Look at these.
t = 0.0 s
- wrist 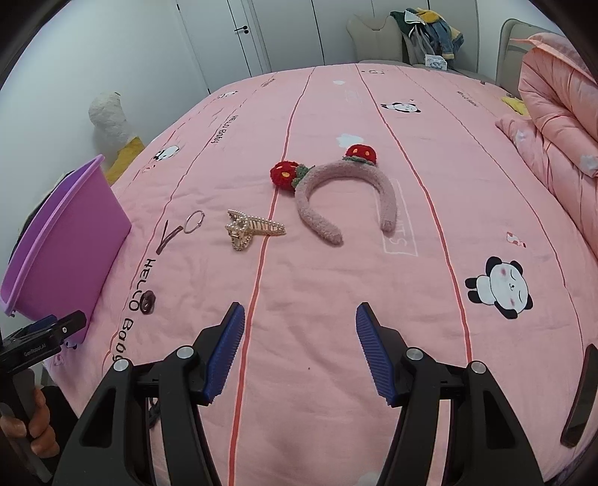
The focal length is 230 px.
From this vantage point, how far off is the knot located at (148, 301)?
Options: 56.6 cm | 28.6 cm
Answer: 28.6 cm
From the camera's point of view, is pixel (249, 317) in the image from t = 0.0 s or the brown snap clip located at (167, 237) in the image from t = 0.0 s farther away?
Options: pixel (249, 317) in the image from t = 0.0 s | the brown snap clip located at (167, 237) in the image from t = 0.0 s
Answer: the brown snap clip located at (167, 237) in the image from t = 0.0 s
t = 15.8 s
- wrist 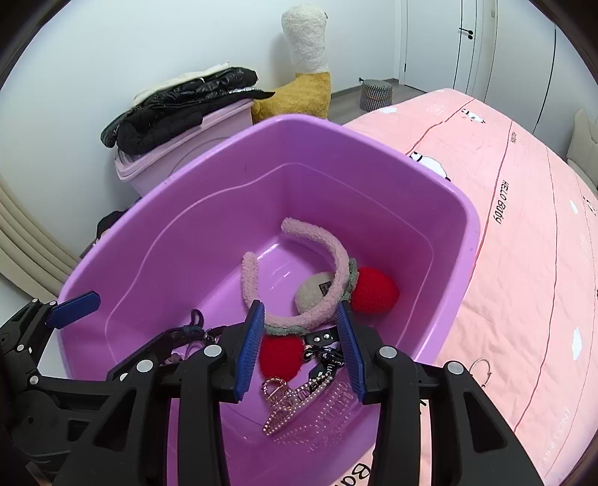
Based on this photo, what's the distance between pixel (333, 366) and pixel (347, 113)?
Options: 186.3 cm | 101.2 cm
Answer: 186.3 cm
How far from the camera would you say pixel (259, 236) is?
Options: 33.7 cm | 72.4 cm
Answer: 33.7 cm
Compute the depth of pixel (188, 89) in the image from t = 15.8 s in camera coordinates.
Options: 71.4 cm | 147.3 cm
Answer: 71.4 cm
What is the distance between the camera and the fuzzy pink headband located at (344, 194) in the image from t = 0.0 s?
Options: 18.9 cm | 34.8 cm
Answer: 34.8 cm
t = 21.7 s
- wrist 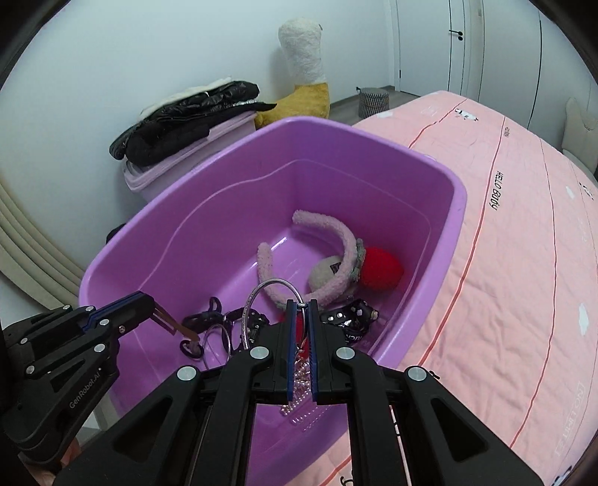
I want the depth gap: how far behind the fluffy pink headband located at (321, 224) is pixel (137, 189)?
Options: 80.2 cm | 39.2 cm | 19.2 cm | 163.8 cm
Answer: 39.2 cm
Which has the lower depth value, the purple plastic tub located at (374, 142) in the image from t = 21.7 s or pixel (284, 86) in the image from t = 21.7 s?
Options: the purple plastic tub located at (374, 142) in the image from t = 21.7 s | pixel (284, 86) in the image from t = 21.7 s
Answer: the purple plastic tub located at (374, 142) in the image from t = 21.7 s
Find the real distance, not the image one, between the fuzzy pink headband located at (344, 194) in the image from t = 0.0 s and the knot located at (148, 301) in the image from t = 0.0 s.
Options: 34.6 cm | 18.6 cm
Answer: 34.6 cm
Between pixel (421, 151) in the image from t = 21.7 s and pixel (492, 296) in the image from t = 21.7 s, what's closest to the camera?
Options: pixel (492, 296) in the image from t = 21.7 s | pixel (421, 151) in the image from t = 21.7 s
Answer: pixel (492, 296) in the image from t = 21.7 s
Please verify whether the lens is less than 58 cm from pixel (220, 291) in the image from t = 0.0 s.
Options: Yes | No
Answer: Yes
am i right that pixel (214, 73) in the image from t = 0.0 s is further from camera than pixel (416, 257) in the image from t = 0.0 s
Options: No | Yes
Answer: Yes
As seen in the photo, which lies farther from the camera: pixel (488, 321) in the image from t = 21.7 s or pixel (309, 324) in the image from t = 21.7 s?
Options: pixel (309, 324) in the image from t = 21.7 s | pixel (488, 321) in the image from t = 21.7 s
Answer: pixel (488, 321) in the image from t = 21.7 s
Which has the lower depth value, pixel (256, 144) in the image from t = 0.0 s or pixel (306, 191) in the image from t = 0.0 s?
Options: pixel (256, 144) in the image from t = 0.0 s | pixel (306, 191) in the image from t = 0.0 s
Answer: pixel (306, 191) in the image from t = 0.0 s
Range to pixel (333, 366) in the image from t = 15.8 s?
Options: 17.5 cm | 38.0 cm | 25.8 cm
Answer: 25.8 cm
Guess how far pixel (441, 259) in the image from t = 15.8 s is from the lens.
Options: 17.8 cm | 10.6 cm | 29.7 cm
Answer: 17.8 cm
